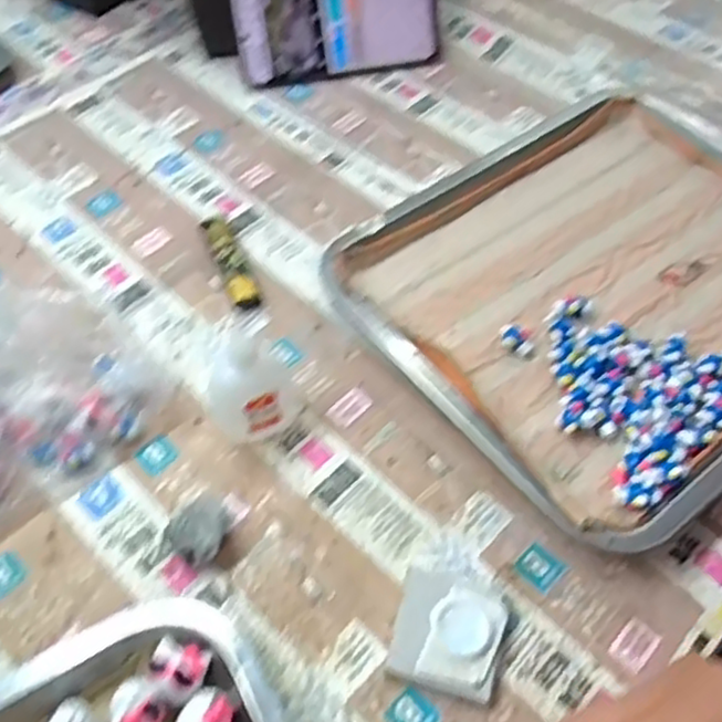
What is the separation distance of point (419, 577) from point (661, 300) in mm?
244

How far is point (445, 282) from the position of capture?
0.484 metres

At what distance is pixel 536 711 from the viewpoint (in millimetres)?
345

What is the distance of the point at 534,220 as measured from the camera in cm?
52.1

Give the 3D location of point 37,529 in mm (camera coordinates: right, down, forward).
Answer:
(-168, 87, 393)

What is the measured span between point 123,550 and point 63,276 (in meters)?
0.201

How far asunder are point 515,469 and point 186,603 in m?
0.174

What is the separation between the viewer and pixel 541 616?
367mm

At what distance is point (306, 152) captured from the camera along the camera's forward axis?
0.565 metres

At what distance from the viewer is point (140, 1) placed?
0.672 m

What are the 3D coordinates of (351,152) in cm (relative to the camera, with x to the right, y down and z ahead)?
(-0.7, -15.6, 56.1)

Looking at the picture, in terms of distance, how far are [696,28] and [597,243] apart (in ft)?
0.801

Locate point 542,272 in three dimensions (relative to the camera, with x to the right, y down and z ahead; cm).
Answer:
(11.9, -5.8, 49.7)

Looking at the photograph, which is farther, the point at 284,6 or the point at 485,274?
the point at 284,6

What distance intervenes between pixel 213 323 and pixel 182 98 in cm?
23.3

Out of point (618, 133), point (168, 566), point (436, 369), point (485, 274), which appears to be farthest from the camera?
point (618, 133)

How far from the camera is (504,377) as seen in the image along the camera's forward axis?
44.3cm

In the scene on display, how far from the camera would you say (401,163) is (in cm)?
55.9

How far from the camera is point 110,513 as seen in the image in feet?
1.305

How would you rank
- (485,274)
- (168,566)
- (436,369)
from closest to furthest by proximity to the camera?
(168,566) < (436,369) < (485,274)

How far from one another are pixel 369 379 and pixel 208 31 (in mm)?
336

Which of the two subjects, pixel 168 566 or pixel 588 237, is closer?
pixel 168 566

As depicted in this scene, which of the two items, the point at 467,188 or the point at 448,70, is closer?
the point at 467,188
